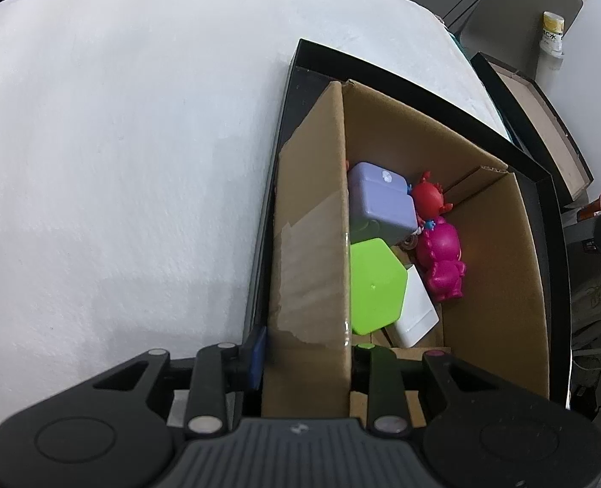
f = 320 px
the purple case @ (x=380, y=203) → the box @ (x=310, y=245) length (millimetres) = 83
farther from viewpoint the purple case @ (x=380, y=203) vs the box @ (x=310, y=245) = purple case
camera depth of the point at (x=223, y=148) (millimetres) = 229
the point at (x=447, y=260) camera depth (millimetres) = 220
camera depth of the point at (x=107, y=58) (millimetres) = 216
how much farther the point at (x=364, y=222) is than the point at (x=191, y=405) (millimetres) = 130
